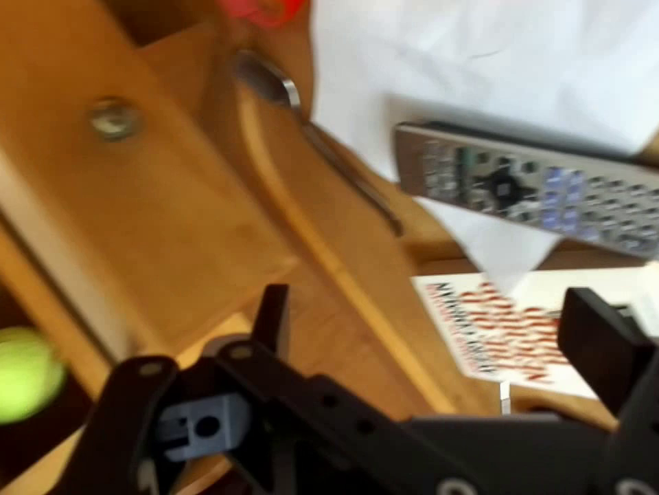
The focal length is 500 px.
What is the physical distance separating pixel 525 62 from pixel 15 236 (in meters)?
0.31

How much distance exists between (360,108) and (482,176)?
10.4 centimetres

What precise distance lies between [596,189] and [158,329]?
8.50 inches

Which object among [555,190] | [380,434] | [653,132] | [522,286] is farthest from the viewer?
[522,286]

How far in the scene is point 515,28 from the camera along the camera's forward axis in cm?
23.7

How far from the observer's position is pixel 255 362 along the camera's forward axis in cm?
11.2

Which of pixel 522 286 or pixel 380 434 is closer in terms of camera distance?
pixel 380 434

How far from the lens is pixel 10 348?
0.32 m

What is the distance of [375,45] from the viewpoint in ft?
0.98

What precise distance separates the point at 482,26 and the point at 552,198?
93 millimetres

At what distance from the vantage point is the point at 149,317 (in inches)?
8.84

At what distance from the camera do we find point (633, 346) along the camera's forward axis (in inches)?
4.94

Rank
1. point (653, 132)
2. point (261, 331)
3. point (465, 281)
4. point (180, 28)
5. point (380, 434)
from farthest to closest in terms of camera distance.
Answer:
point (180, 28) > point (465, 281) > point (653, 132) > point (261, 331) > point (380, 434)

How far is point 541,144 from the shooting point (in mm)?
259

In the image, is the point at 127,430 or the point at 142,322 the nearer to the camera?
the point at 127,430

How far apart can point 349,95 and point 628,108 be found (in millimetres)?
173

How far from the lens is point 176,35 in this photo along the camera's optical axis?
1.337ft

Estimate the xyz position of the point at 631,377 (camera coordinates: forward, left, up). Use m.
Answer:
(0.125, -0.075, -0.032)

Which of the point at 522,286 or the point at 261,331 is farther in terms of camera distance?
the point at 522,286

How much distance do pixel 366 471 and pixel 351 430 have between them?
1.0 centimetres

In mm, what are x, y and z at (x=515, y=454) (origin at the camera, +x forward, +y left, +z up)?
(88, -32, -36)

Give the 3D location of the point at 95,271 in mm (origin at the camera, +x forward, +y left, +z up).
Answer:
(224, 104, -11)

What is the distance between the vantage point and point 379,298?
479mm
